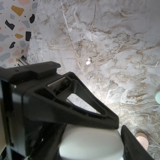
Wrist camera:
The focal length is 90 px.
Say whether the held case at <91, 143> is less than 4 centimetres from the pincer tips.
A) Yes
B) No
A
